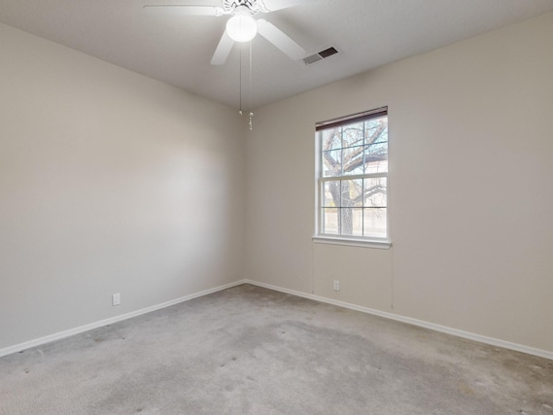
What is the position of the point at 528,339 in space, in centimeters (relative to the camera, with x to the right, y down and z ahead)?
(206, 108, 217)

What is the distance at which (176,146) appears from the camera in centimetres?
358

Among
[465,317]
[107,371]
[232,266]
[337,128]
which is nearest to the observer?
[107,371]

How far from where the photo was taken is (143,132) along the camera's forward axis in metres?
3.27

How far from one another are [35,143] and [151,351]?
2073 mm

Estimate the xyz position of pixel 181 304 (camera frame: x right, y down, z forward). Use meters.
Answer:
(-1.17, 1.20, 3.49)

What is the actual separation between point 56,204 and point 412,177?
344cm

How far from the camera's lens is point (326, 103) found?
3.49m

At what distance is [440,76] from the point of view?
2.61 m

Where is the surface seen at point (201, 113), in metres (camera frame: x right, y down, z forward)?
(-1.02, -1.29, 3.85)

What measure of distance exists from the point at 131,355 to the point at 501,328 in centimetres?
310

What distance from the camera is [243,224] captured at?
446cm

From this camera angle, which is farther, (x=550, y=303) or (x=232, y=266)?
(x=232, y=266)

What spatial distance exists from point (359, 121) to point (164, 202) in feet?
8.35

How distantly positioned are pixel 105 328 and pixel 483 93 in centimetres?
418

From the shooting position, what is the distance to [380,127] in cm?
311

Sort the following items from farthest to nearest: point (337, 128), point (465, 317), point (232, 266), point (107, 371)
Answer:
point (232, 266), point (337, 128), point (465, 317), point (107, 371)

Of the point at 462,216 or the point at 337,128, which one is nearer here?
the point at 462,216

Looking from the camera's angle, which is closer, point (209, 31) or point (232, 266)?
point (209, 31)

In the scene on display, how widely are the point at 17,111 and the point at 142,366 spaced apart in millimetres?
2361

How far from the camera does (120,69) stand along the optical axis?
3.07 metres

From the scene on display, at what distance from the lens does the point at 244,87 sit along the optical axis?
11.6 ft

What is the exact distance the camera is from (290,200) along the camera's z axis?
3888 millimetres
